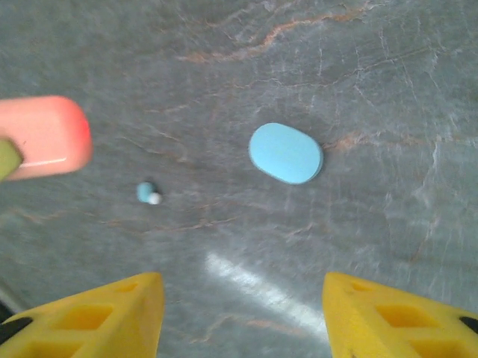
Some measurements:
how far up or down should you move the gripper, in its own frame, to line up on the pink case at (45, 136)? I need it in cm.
up by 2.3
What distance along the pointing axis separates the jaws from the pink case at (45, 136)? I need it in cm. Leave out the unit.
8.3
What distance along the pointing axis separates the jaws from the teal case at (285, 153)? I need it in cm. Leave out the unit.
14.4
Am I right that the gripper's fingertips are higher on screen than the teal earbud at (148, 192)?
no
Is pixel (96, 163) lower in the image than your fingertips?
no
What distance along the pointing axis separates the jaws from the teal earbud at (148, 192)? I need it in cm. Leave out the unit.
19.8
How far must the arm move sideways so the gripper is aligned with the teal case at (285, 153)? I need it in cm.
right by 3.4
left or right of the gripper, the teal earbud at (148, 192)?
left
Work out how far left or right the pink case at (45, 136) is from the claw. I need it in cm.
left by 10.8
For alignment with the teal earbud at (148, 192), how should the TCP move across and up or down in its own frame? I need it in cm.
left by 9.8, then down by 7.6
